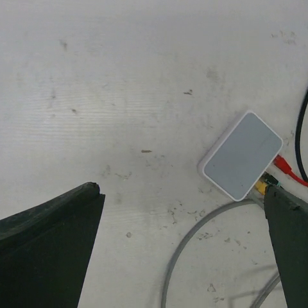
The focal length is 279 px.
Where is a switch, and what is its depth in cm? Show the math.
Location: (242, 154)
Edges: (217, 186), (266, 124)
Size in pixels = sqrt((266 - 217)^2 + (186 - 124)^2) = 79 px
Actual size ≈ 10.2 cm
Distance from the camera = focal length * actual size / size in pixels = 279 * 10.2 / 79 = 36.0 cm
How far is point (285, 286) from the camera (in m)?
0.115
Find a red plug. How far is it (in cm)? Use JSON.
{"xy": [283, 165], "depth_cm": 37.6}
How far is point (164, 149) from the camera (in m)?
0.356
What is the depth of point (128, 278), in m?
0.363
